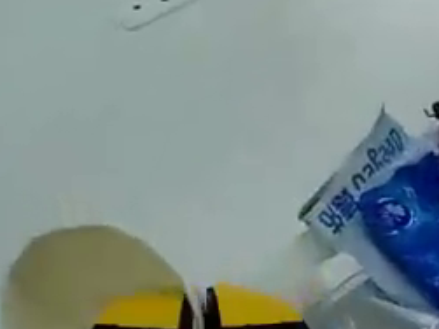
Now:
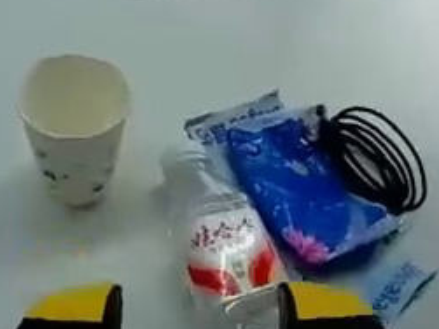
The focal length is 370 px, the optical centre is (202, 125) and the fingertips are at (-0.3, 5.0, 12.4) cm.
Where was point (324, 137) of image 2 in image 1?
out of view
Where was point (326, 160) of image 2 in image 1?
out of view
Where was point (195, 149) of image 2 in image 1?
[350, 265]
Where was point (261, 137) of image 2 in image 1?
[398, 187]
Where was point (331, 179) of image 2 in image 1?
out of view
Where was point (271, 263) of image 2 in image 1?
out of view
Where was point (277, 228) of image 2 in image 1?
out of view
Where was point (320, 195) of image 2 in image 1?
out of view
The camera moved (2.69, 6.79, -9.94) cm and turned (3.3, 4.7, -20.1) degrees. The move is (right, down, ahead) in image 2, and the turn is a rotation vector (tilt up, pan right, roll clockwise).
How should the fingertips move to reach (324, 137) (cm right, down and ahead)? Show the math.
Same point in image 1: out of view, so can't triangulate
Estimated depth ≈ 29.3 cm
Right of the camera ≈ 10.1 cm
Down from the camera ≈ 1.0 cm
Offset = (right, down, depth) - fingertips = (10.1, 1.0, 29.3) - (-0.3, 5.0, 12.4) = (10.4, -4.0, 16.9) cm
Is that point where the fingertips would close? no
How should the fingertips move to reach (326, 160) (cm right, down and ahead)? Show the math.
Same point in image 1: out of view, so can't triangulate
Estimated depth ≈ 28.1 cm
Right of the camera ≈ 9.8 cm
Down from the camera ≈ 2.8 cm
Offset = (right, down, depth) - fingertips = (9.8, 2.8, 28.1) - (-0.3, 5.0, 12.4) = (10.1, -2.2, 15.7) cm
Is that point where the fingertips would close? no
